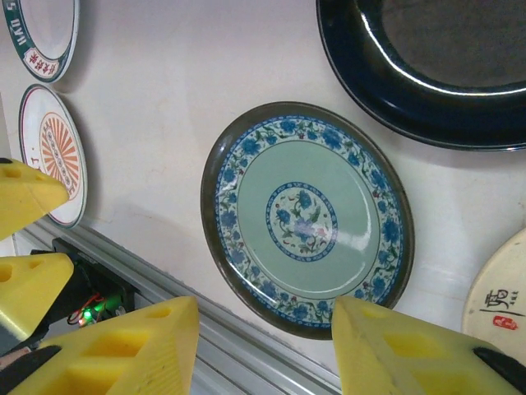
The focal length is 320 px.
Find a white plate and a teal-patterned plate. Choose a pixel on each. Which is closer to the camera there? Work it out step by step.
White plate: at (50, 140), depth ~ 41.4 cm
Teal-patterned plate: at (307, 222), depth ~ 20.8 cm
Comparison: 20.8 < 41.4
Answer: teal-patterned plate
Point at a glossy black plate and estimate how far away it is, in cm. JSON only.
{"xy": [436, 113], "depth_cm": 14.3}
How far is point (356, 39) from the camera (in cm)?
15.7
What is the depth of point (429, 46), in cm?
14.5
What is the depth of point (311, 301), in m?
0.217
